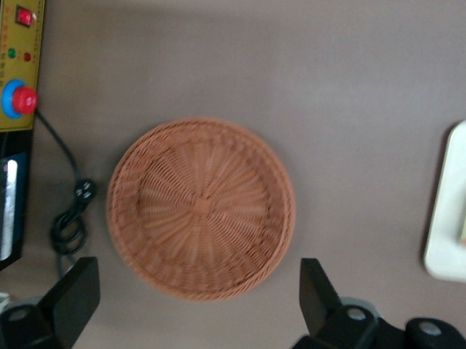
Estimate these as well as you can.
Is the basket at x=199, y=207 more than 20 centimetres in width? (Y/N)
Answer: Y
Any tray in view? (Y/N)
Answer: Y
